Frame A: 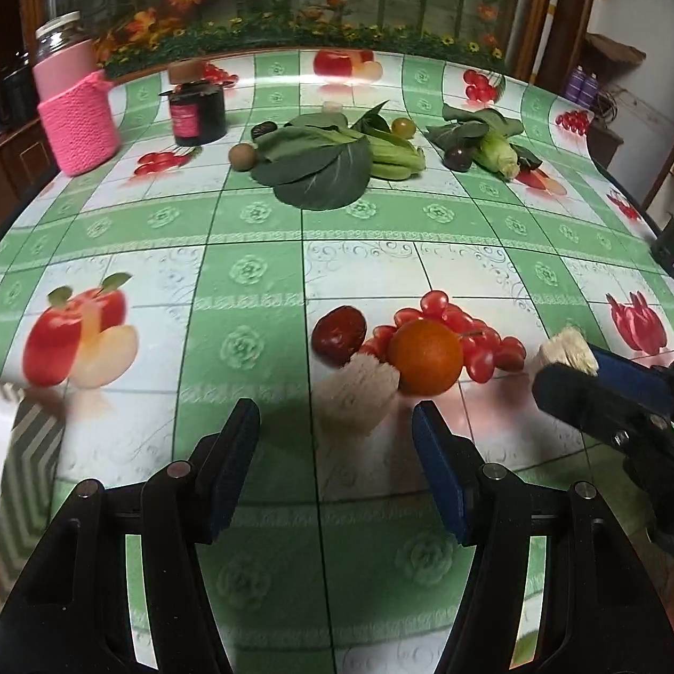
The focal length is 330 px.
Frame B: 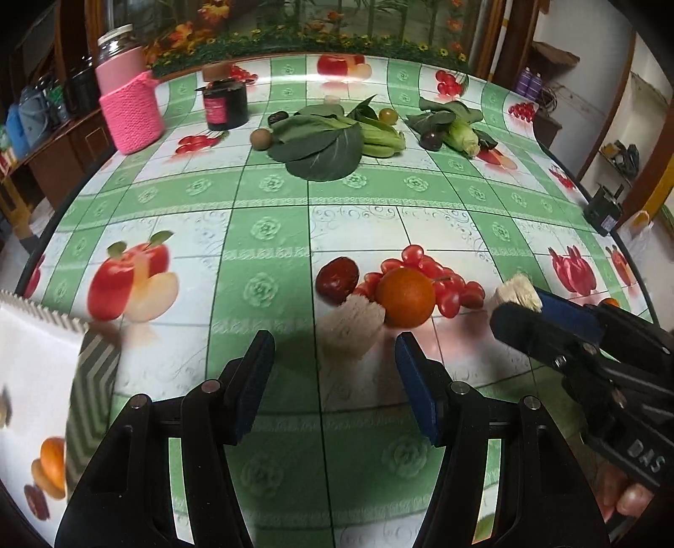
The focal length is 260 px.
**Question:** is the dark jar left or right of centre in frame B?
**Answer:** left

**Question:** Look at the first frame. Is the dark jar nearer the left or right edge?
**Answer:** left

